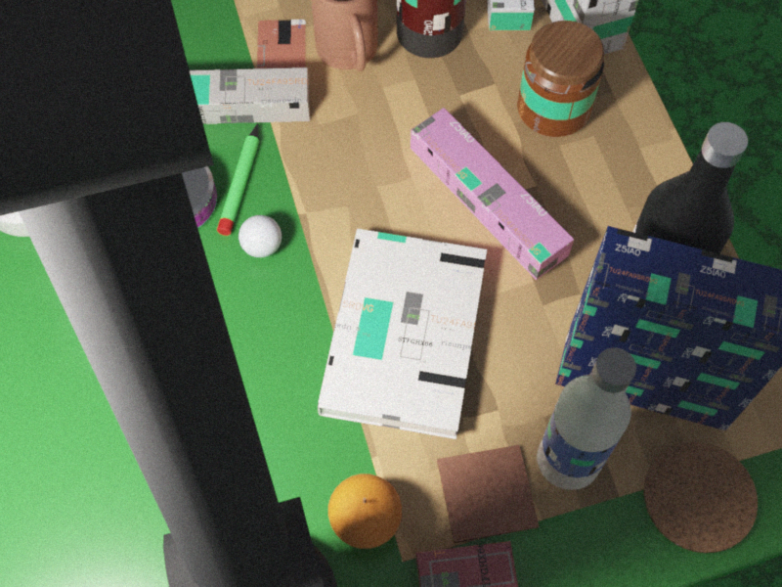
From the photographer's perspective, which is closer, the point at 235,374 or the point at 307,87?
the point at 235,374

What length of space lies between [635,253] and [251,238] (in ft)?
1.29

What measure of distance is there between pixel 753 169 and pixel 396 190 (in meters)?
1.18

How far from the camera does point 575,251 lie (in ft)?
3.67

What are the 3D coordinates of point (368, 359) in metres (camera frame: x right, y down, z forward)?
(-0.022, 0.063, 1.039)

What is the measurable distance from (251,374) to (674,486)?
0.41 metres

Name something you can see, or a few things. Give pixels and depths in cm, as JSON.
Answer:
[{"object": "mug", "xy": [345, 32], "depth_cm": 115.9}, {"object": "ball", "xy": [260, 236], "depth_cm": 107.8}]

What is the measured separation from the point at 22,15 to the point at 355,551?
672 millimetres

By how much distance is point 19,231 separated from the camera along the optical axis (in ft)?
3.64

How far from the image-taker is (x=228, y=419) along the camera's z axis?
0.63 metres

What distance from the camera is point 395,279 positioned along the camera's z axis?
1.08 metres

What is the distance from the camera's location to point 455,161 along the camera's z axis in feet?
3.67

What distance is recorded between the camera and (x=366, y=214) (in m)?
1.14

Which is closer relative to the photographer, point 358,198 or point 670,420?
point 670,420

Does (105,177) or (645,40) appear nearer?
(105,177)

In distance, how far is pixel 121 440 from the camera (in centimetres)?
102.8

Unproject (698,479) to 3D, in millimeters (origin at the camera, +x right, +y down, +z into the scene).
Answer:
(285, 173, 1009)

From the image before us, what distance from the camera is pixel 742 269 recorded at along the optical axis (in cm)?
86.5
